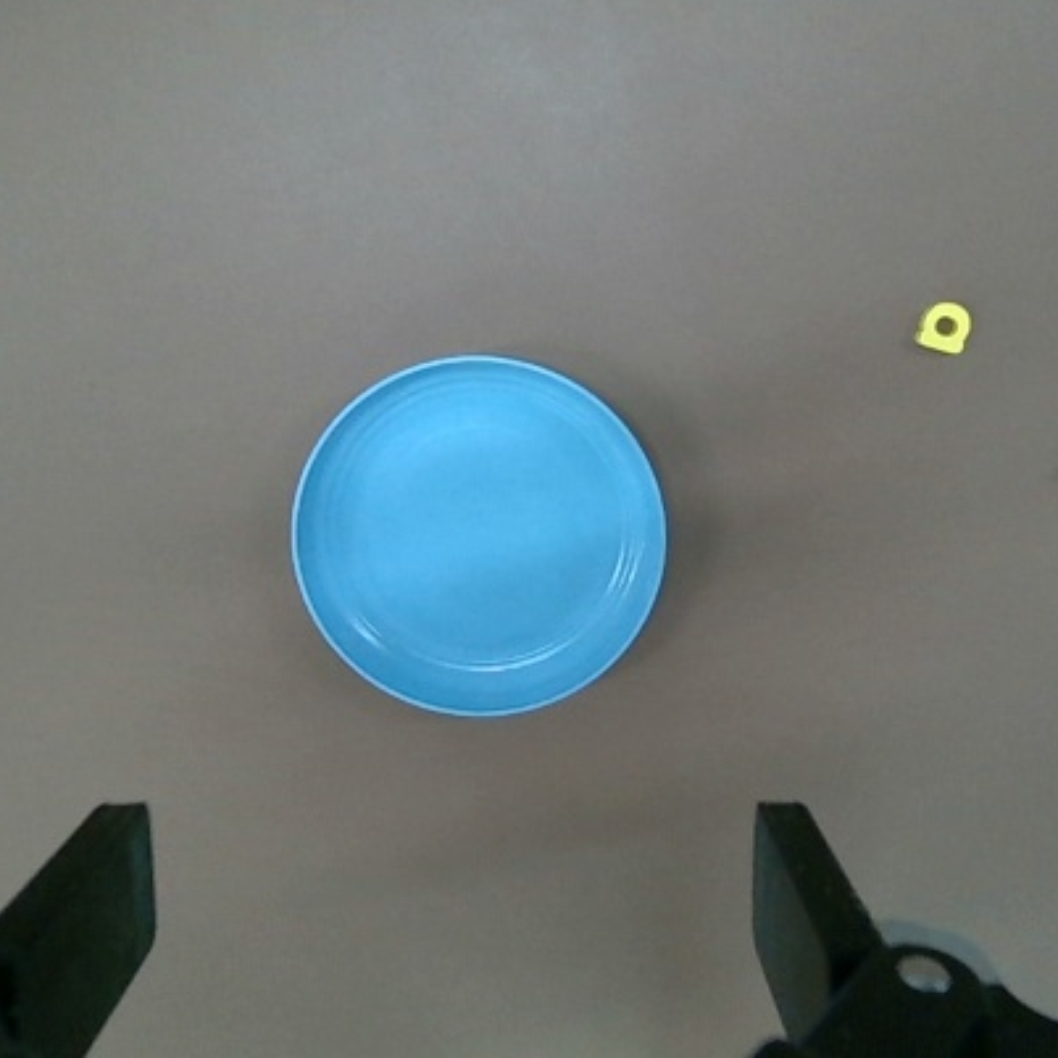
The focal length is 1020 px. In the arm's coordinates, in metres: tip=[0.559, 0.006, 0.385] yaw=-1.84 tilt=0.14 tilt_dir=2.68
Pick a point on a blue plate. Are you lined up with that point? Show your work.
Blue plate: pixel (480, 511)
Going straight down, the gripper lands at: (520, 395)
Offset right in the picture ≈ -0.023 m
Offset up in the picture ≈ -0.064 m
Picture right, in the arm's axes = (cos(yaw), sin(yaw)) = (cos(-1.84), sin(-1.84)) = (-0.266, -0.964)
Picture up, in the arm's axes = (-sin(yaw), cos(yaw)) = (0.964, -0.266)
Move = offset right × picture right + offset up × picture up = -0.023 × (-0.266, -0.964) + (-0.064) × (0.964, -0.266) = (-0.056, 0.039) m
New position = tip + move = (0.559, 0.006) + (-0.056, 0.039) = (0.503, 0.045) m
Distance to move = √((-0.056)² + 0.039²) = 0.068 m
Lined up (within 0.02 m)? 0.068 ≥ 0.02, so no
